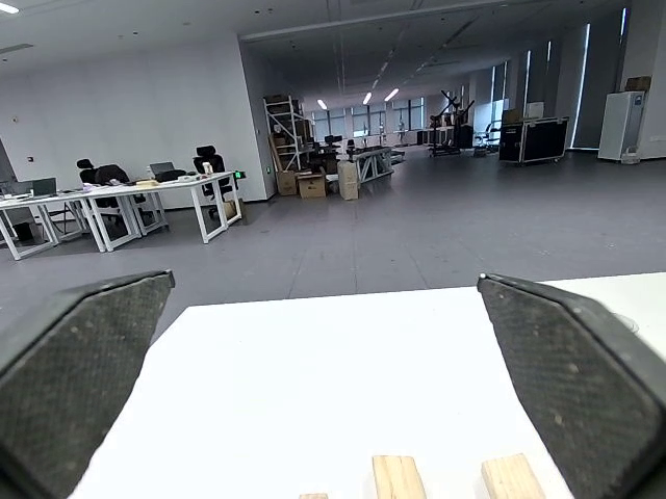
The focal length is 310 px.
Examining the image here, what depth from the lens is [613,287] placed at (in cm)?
52.0

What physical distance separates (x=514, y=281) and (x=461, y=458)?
0.913 feet

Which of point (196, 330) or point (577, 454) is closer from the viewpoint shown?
point (577, 454)

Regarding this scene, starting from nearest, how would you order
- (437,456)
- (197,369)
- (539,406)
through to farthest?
(539,406), (437,456), (197,369)

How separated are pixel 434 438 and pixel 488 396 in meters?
0.09

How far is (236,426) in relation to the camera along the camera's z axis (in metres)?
0.36

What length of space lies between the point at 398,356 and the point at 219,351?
275mm

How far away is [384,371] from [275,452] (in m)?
0.16

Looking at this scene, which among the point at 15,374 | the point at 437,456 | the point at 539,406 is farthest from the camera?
the point at 437,456

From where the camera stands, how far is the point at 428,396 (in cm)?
36.4

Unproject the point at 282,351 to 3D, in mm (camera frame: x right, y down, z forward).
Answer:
(-76, 129, 473)

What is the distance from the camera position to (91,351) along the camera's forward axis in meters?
0.07

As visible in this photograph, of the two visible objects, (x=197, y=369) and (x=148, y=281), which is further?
(x=197, y=369)

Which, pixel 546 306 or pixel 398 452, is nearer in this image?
pixel 546 306

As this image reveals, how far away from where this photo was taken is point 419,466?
0.28 meters

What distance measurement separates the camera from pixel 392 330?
48.8cm

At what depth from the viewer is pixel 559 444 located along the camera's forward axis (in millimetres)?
66

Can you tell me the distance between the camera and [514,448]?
0.29m

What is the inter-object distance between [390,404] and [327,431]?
78mm

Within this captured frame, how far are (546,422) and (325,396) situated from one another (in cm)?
34.4

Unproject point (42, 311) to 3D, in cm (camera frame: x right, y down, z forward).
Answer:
(-5.8, 0.9, 6.2)

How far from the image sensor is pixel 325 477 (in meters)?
0.29

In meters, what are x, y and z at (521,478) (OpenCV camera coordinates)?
(0.149, 0.168, 0.249)
